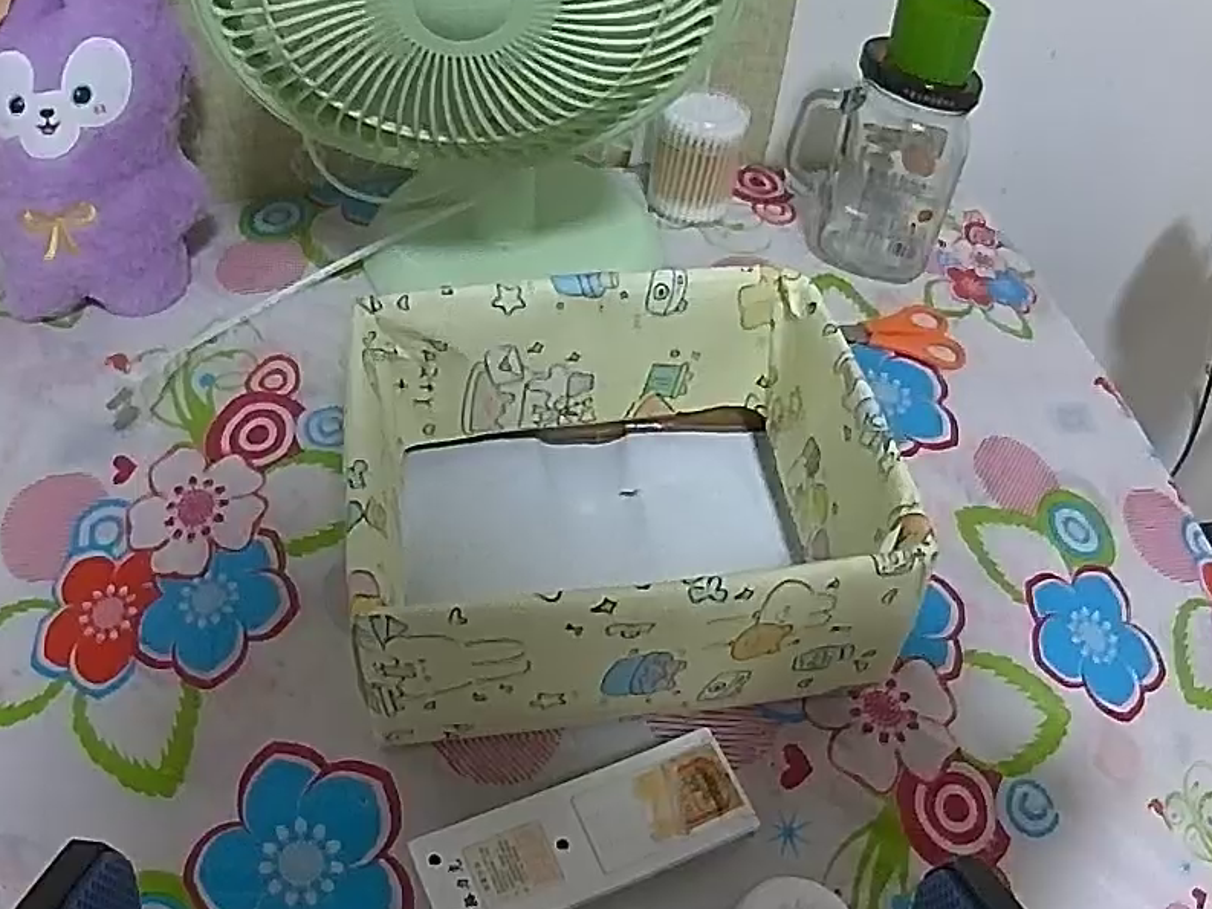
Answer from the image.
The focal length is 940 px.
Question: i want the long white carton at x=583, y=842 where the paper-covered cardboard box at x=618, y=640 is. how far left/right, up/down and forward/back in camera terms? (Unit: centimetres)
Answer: Right: 1 centimeter, up: 7 centimeters, back: 2 centimeters

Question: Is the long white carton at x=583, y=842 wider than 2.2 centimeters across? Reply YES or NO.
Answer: YES

